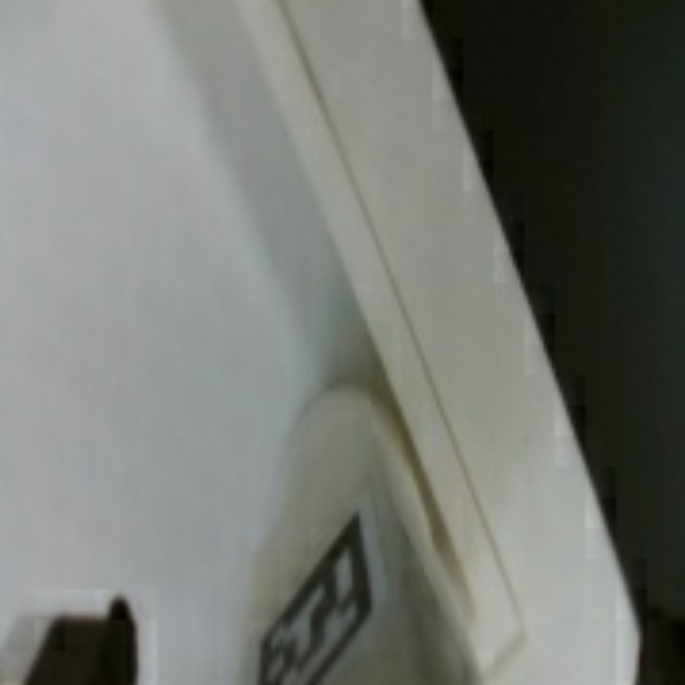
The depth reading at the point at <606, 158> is 145 mm.
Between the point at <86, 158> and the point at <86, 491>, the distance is 44 mm.
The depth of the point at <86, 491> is 145 mm.
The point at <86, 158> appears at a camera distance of 137 mm.
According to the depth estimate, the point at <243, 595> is 150 mm from the camera.
